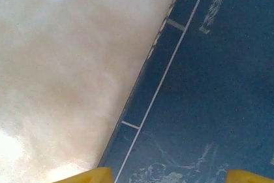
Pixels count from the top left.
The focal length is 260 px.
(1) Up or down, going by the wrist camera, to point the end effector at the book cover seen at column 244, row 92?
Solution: up
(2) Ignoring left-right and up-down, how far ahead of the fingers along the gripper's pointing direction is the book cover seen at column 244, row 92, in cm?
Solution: roughly 4.7 cm
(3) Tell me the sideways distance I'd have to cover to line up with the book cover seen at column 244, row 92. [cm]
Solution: right: 3.8 cm
